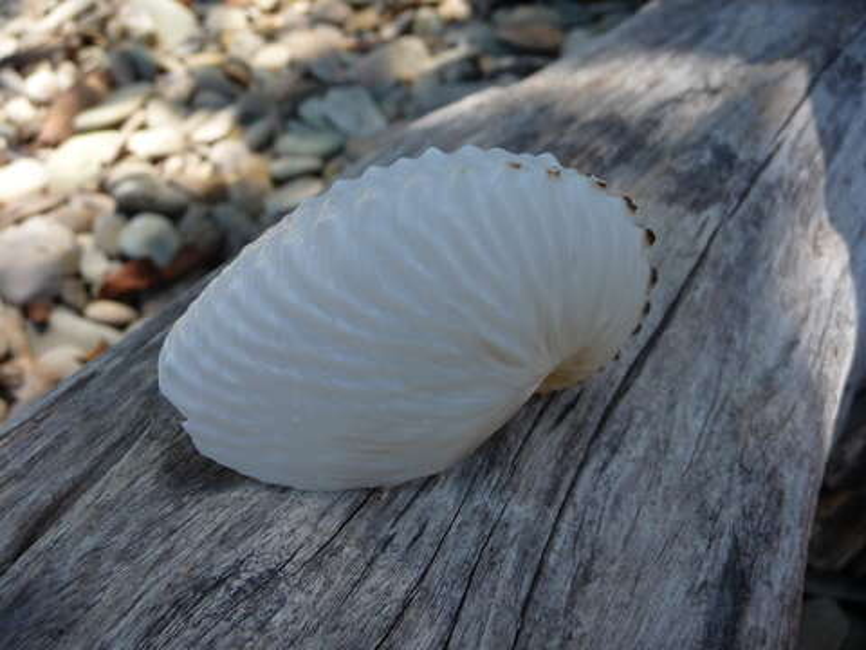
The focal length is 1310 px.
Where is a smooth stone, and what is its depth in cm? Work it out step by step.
Pixel: (73, 333)
Endpoints: (31, 338), (119, 333)
Span in pixels = sqrt((119 - 31)^2 + (338 - 333)^2) = 88 px
Physical span: about 3.8 cm
Distance = focal length * physical span / span in pixels = 1310 * 3.8 / 88 = 56.6 cm
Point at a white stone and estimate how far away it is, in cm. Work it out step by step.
Pixel: (82, 159)
Endpoints: (49, 183), (121, 134)
Span in pixels = sqrt((121 - 49)^2 + (183 - 134)^2) = 87 px
Physical span: about 4.2 cm
Distance = focal length * physical span / span in pixels = 1310 * 4.2 / 87 = 63.2 cm
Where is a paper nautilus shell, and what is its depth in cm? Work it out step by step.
Pixel: (405, 316)
Endpoints: (181, 410), (639, 226)
Span in pixels = sqrt((639 - 181)^2 + (410 - 226)^2) = 494 px
Physical span: about 13.2 cm
Distance = focal length * physical span / span in pixels = 1310 * 13.2 / 494 = 35.0 cm
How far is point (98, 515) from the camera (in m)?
0.358
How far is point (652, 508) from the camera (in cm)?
36.5
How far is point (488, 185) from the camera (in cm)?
35.0
